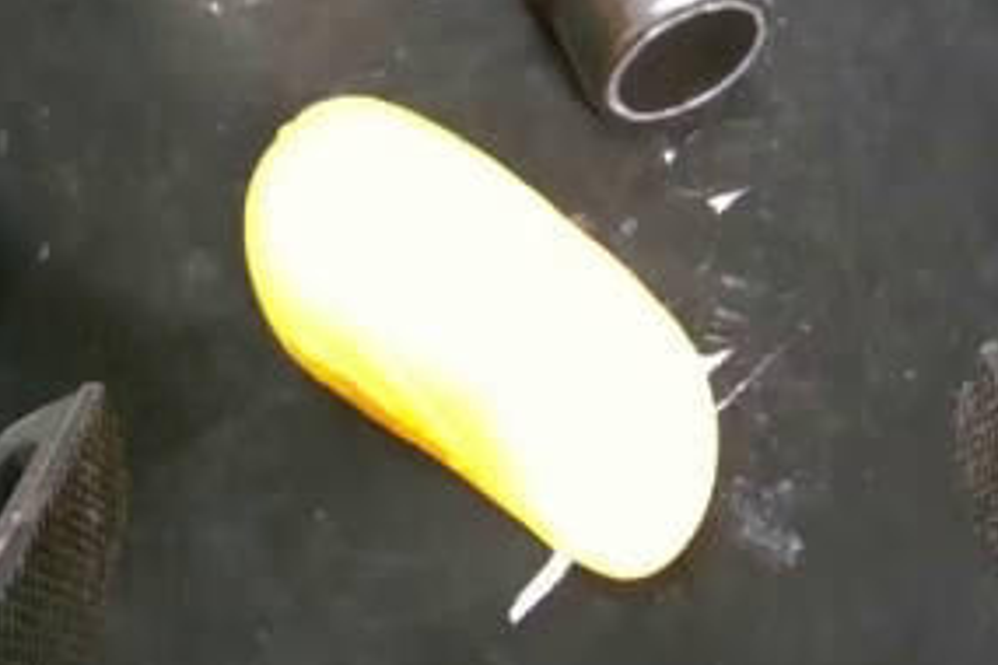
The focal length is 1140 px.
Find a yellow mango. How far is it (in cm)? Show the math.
Position in the image: (449, 306)
Opposite edges: (261, 167), (712, 487)
Apparent size = √((712 − 261)² + (487 − 167)²) = 553 px
Real size ≈ 11.5 cm
Depth = focal length × real size ÷ apparent size = 1140 × 11.5 ÷ 553 = 23.7 cm
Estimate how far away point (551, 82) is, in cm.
29.3
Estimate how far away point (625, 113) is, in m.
0.284
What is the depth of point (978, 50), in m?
0.336
